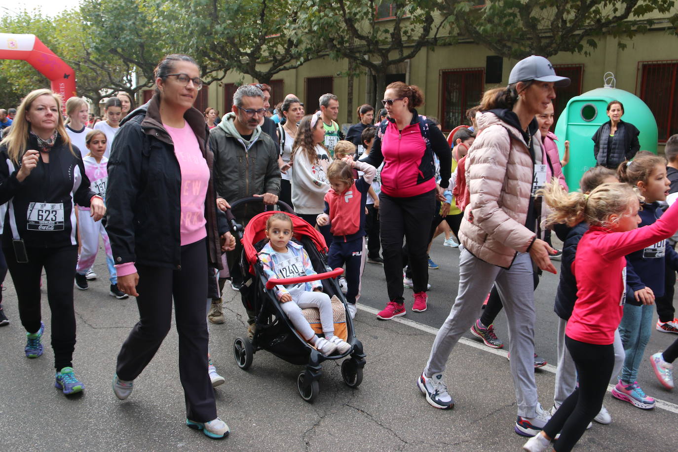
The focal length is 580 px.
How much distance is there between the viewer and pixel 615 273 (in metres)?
2.75

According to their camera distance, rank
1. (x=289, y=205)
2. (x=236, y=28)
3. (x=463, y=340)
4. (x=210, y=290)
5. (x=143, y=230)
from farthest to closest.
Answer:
(x=236, y=28) > (x=289, y=205) > (x=463, y=340) > (x=210, y=290) > (x=143, y=230)

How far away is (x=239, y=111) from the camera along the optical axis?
4613mm

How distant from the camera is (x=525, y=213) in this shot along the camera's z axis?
320 cm

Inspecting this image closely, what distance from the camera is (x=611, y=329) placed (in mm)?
2756

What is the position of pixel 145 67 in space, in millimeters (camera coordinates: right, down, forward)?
(-8402, -6900, 25188)

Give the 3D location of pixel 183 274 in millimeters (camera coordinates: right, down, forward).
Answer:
(-854, 267, 3186)

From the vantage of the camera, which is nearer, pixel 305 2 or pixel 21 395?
pixel 21 395

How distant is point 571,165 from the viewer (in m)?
10.9

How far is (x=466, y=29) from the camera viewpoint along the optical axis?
13.1 metres

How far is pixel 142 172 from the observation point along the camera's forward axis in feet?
9.66

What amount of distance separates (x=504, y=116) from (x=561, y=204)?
1.90ft

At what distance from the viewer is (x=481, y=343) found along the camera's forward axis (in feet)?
15.6

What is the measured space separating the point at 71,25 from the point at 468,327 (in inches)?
1316

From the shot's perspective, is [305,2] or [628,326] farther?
[305,2]

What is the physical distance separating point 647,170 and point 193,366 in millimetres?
3093

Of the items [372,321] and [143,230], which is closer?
[143,230]

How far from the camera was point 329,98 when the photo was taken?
733cm

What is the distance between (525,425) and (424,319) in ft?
7.05

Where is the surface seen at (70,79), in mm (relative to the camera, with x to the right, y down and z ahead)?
(-9226, -5033, 19922)

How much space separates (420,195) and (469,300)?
6.28 feet

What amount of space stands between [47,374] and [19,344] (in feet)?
2.44

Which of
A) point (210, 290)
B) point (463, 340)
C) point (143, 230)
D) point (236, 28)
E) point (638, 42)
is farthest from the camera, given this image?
point (236, 28)
